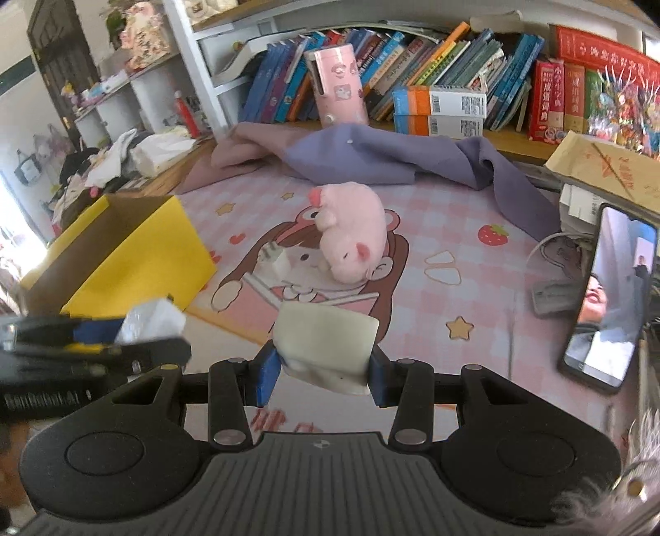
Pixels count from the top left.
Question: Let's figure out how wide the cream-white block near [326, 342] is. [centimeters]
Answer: About 4 cm across.

